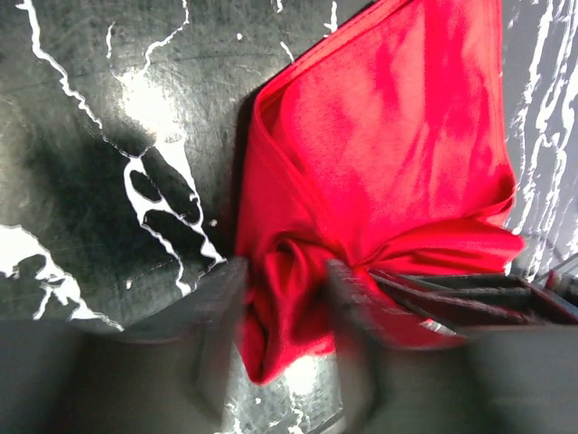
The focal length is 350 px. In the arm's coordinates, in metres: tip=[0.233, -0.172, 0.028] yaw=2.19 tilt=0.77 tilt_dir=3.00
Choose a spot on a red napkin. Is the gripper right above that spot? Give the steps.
Red napkin: at (377, 167)
Spot straight below the gripper: (285, 266)
Error right in the picture ~ 0.066 m
Error up in the picture ~ 0.034 m
Picture right, in the arm's axes = (cos(yaw), sin(yaw)) = (cos(2.19), sin(2.19)) = (-0.580, 0.814)
Picture up, in the arm's axes = (-sin(yaw), cos(yaw)) = (-0.814, -0.580)
Move = error right * picture right + error up * picture up = 0.066 * (-0.580, 0.814) + 0.034 * (-0.814, -0.580) = (-0.066, 0.034) m
New position = tip + move = (0.233, -0.172) + (-0.066, 0.034) = (0.167, -0.138) m
Distance to move = sqrt((-0.066)**2 + 0.034**2) = 0.074 m
Lined up (within 0.02 m)? 0.074 >= 0.02, so no
